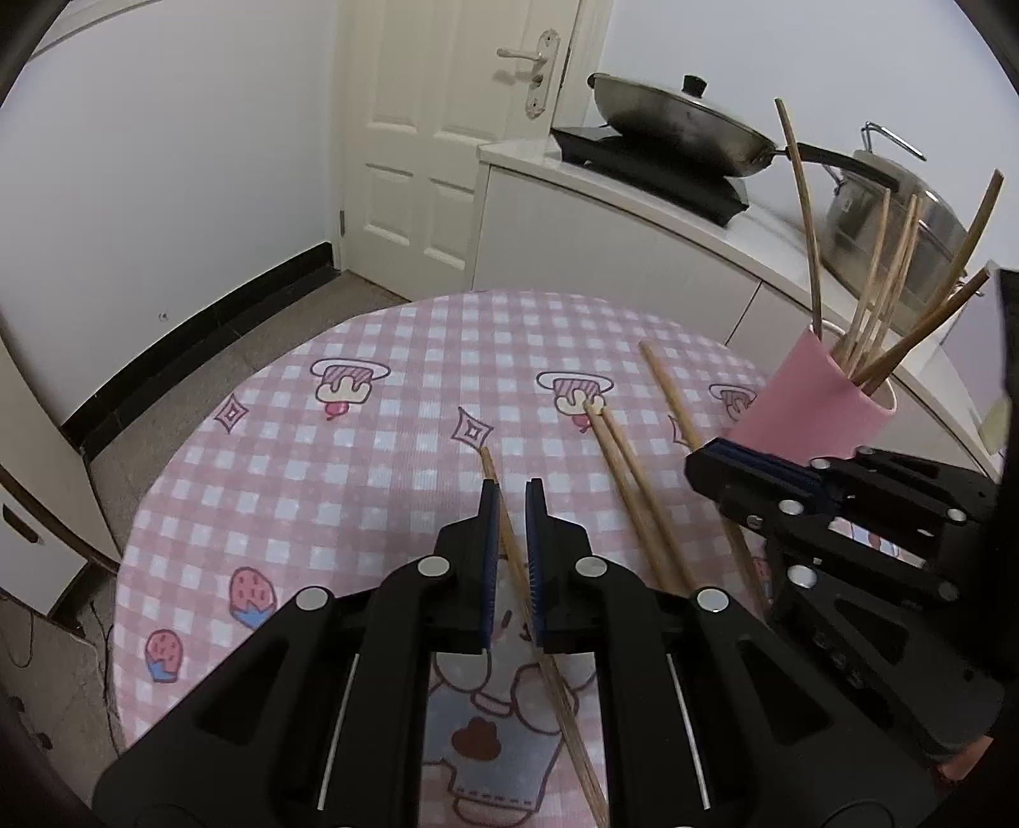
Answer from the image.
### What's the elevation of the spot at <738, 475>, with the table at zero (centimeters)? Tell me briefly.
It's 9.1 centimeters up.

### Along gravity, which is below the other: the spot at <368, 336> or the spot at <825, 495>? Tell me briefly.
It's the spot at <368, 336>.

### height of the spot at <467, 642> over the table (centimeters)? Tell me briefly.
It's 9.8 centimeters up.

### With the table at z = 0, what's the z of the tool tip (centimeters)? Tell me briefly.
I'd estimate 6.3 centimeters.

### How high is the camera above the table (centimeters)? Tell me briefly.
It's 18.0 centimeters up.

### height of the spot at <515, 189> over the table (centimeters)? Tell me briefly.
It's 2.5 centimeters up.

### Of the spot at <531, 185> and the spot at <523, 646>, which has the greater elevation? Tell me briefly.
It's the spot at <531, 185>.

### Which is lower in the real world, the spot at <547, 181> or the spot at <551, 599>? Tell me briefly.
It's the spot at <547, 181>.

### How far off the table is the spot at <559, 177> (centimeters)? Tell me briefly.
It's 5.9 centimeters up.

